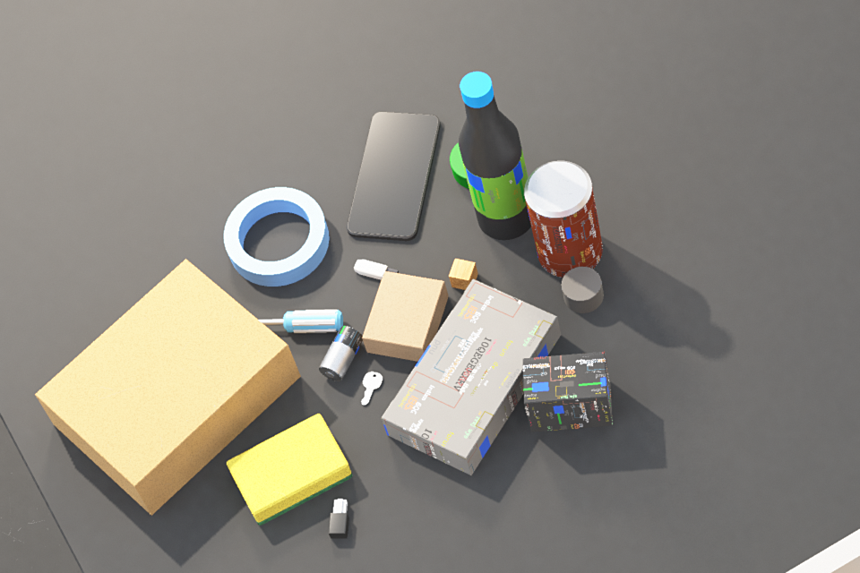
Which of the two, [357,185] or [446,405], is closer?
[446,405]

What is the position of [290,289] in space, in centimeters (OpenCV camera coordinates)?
(-14.3, 0.3, 246.5)

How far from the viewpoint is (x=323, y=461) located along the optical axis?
232.5 cm

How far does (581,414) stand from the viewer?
230.6cm

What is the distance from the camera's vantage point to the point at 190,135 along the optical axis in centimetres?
258.5

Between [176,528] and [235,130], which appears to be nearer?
[176,528]

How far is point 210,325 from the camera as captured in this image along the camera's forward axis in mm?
2379

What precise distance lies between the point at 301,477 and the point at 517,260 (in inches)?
12.73

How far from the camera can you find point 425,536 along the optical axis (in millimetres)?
2298

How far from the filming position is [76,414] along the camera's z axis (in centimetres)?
235.0

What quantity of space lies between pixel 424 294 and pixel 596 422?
22.2cm

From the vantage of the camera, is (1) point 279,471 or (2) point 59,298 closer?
(1) point 279,471

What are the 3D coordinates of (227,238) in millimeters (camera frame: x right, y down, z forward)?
(-209, -49, 2480)

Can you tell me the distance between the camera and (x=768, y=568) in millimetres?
2227

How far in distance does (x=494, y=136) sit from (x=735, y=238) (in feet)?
0.918

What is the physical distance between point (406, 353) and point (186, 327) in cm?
21.9

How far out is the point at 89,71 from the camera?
8.699ft
